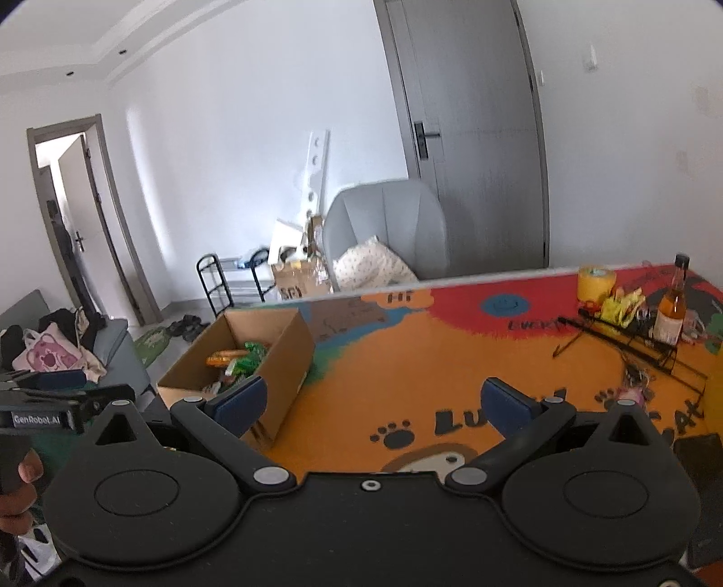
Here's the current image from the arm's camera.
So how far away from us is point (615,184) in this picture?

0.98 m

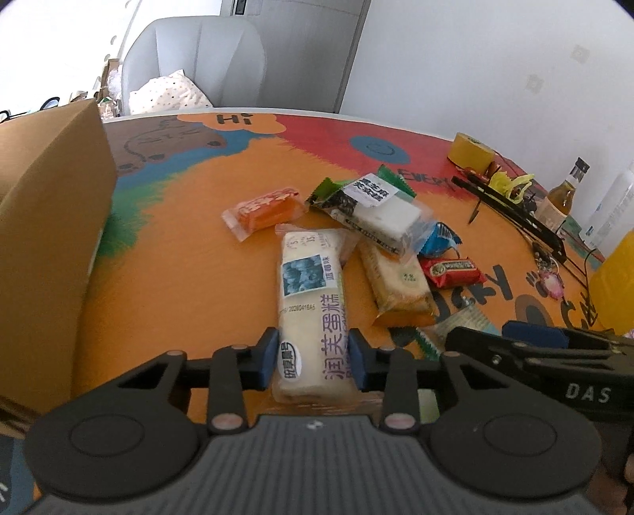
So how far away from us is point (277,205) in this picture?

0.23 m

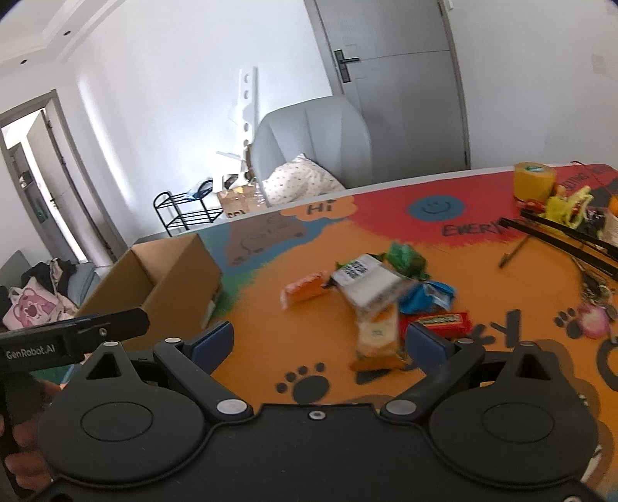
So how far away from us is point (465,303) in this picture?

0.28 m

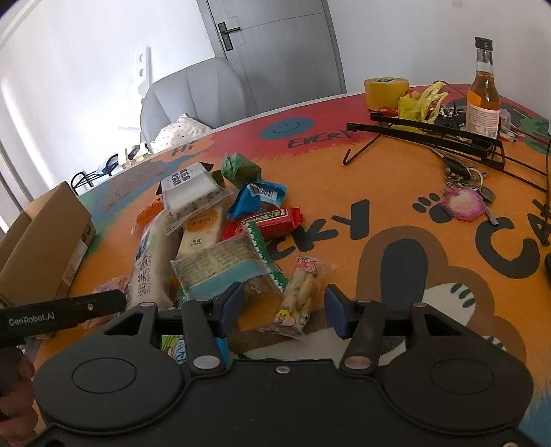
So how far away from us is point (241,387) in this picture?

0.05 m

